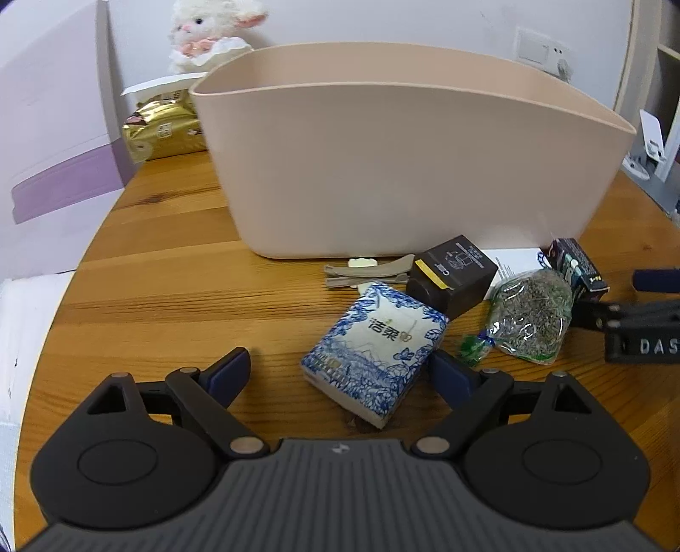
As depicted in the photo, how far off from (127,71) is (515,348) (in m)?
0.71

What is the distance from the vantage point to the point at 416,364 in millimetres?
139

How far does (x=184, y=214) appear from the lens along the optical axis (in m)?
0.26

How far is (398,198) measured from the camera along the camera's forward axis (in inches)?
6.48

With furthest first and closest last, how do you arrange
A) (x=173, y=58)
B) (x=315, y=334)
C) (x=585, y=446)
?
(x=173, y=58)
(x=315, y=334)
(x=585, y=446)

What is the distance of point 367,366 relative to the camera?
138 mm

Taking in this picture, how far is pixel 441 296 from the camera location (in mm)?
158

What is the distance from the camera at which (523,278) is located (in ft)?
0.55

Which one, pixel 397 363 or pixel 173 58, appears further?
pixel 173 58

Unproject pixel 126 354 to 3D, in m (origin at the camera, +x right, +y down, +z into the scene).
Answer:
(-0.137, 0.050, 0.164)

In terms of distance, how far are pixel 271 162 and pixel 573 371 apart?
21.0 centimetres

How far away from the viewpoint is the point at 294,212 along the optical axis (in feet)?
0.57

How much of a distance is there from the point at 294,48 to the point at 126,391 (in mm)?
311

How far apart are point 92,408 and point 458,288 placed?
0.16 meters

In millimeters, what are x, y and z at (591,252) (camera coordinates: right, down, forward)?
(225, -22, 220)

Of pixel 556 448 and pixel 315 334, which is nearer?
pixel 556 448

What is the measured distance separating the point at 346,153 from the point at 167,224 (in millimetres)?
192

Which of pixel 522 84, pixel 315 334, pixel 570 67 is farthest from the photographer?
pixel 570 67

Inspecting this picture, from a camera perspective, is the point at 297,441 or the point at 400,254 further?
the point at 400,254

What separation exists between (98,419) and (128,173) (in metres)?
0.60

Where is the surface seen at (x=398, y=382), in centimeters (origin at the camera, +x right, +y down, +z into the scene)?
(2.5, 4.7, 13.4)

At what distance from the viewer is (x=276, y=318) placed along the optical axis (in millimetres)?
184

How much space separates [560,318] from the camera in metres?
0.15
